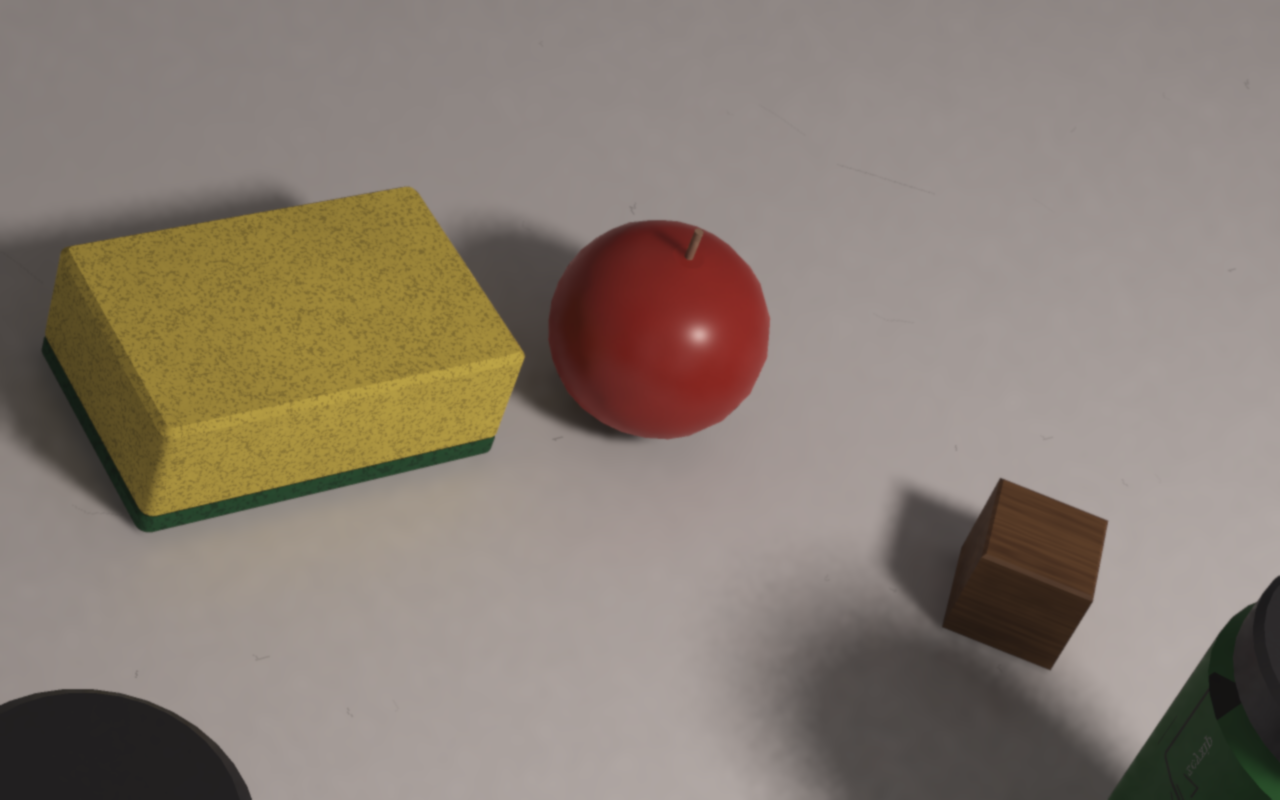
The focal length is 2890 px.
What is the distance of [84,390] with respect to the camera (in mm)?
784

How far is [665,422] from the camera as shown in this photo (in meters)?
0.823

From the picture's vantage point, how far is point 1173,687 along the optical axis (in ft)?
2.764

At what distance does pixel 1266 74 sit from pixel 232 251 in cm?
44.9

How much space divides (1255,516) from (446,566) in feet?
0.881

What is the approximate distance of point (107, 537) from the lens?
2.522ft

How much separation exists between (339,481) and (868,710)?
0.160m

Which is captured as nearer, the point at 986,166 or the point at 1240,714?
the point at 1240,714

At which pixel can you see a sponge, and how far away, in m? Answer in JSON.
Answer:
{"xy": [277, 355], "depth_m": 0.774}

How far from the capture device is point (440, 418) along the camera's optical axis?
80.2cm

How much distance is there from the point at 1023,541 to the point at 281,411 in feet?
0.699

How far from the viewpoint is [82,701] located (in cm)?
58.0

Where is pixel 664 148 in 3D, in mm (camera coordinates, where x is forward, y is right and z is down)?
(945, 8, -82)

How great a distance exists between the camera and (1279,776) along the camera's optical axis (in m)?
0.666

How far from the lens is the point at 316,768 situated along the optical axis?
2.417ft

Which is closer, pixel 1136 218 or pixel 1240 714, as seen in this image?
pixel 1240 714

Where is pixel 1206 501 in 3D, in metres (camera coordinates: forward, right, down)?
(0.902, 0.177, 0.032)

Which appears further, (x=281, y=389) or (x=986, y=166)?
(x=986, y=166)
